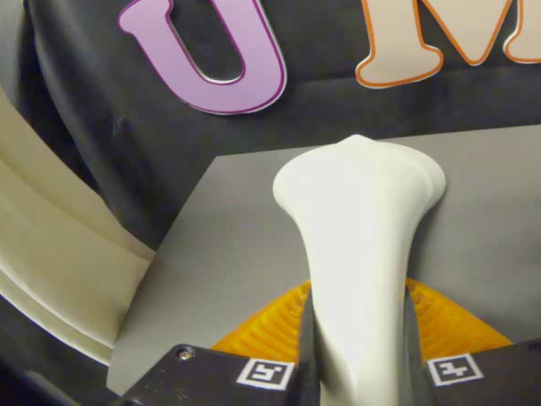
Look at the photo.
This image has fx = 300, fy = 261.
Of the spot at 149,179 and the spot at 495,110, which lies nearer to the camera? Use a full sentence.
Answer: Depth-wise, of the spot at 149,179 and the spot at 495,110, the nearer is the spot at 495,110.
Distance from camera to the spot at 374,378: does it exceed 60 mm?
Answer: Yes.
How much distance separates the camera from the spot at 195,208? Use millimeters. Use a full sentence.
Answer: Relative to the camera, the spot at 195,208 sits at a depth of 351 mm.
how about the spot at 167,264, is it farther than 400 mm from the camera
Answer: No.
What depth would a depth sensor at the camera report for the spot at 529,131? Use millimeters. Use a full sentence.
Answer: Seen from the camera, the spot at 529,131 lies at a depth of 225 mm.
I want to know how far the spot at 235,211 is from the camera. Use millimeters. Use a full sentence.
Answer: The range from the camera to the spot at 235,211 is 318 mm.
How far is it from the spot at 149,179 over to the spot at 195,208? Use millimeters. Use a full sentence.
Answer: The vector from the spot at 149,179 to the spot at 195,208 has a length of 521 mm.
